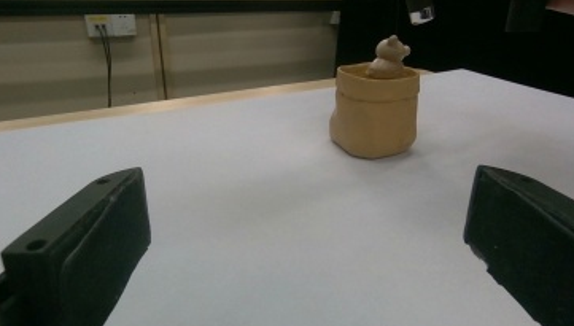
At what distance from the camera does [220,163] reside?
315 millimetres

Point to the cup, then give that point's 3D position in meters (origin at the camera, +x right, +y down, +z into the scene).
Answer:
(374,112), at (0.078, -0.046, 0.314)

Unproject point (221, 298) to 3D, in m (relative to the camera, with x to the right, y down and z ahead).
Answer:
(-0.036, 0.074, 0.188)

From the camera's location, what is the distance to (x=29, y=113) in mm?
1254

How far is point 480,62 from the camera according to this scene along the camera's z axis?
3.448ft

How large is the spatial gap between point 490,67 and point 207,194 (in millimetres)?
1053

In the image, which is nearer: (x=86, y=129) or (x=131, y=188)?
(x=131, y=188)

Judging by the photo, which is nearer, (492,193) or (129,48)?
(492,193)

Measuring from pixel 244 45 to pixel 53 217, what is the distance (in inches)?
63.92

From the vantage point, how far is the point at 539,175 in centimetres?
32.8

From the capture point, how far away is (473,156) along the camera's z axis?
354 millimetres

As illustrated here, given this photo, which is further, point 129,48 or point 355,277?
point 129,48

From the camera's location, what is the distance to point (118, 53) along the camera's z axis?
4.364ft

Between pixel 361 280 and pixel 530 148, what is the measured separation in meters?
0.290

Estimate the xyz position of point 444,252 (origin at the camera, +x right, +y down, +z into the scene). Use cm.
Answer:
(10.3, 5.8, 23.1)

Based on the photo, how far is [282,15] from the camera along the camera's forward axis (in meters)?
1.615

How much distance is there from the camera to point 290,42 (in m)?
1.696

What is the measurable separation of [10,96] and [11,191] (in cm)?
125.8
